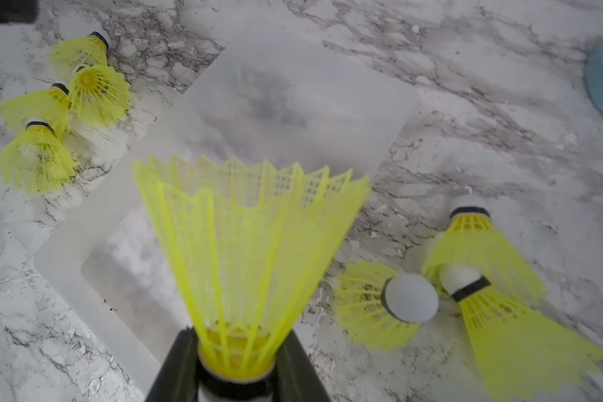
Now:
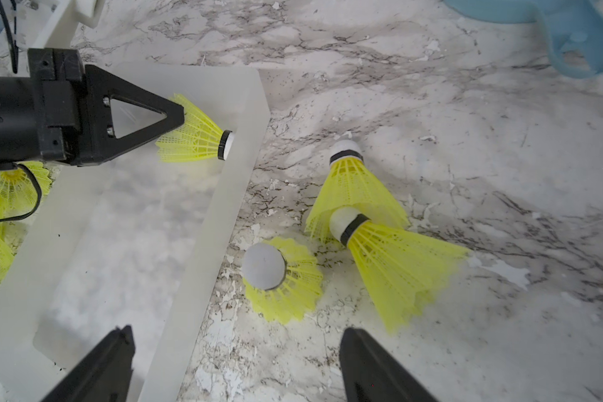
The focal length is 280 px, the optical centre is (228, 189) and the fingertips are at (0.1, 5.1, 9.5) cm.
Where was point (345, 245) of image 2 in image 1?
[455, 299]
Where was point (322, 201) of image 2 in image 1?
[445, 249]
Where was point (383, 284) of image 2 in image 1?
[505, 353]
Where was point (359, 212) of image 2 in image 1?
[482, 274]
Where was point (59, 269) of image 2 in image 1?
[127, 205]
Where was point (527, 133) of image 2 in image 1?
out of view
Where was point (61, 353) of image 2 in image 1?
[113, 292]
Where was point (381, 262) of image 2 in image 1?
[510, 333]
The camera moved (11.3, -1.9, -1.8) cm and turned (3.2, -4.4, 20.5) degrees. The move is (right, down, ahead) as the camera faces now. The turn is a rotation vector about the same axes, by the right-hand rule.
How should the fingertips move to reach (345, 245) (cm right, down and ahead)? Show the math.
Same point in image 1: (455, 299)
Lens distortion: small
Corrected for the turn = (455, 299) rotated by (-3.2, 4.4, -20.5) degrees = (527, 227)
Shift in x = 527 - 345 = 182 px
Pixels from centre = 527 - 228 = 299 px
Depth = (focal length * move right - pixels from centre * move ahead) / shift = (280 * 11.3 - 299 * (-1.8)) / 182 = (3164 - (-538.2)) / 182 = 3702.2 / 182 = 20.3 cm
Right of the camera: about 8.5 cm
Down from the camera: about 3.8 cm
Offset = (right, down, depth) - fingertips = (8.5, 3.8, 20.3) - (0.1, 5.1, 9.5) = (8.4, -1.3, 10.8) cm
Would closing now pinch that exact spot? no
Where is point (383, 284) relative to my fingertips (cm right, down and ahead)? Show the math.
Same point in image 1: (505, 353)
Lens distortion: small
Corrected for the turn = (505, 353) rotated by (-3.2, 4.4, -20.5) degrees = (609, 265)
Shift in x = 609 - 383 = 226 px
Pixels from centre = 609 - 228 = 381 px
Depth = (focal length * move right - pixels from centre * move ahead) / shift = (280 * 11.3 - 381 * (-1.8)) / 226 = (3164 - (-685.8)) / 226 = 3849.8 / 226 = 17.0 cm
Right of the camera: about 9.4 cm
Down from the camera: about 5.4 cm
Offset = (right, down, depth) - fingertips = (9.4, 5.4, 17.0) - (0.1, 5.1, 9.5) = (9.3, 0.3, 7.5) cm
Would closing now pinch that exact spot? no
